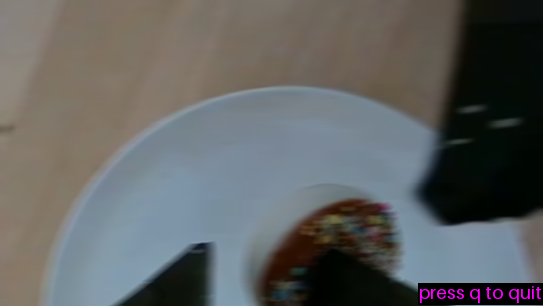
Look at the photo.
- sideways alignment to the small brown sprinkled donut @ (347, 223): right by 2.6 cm
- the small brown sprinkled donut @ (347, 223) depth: 10.0 cm
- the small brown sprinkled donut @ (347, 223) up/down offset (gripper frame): up by 1.2 cm
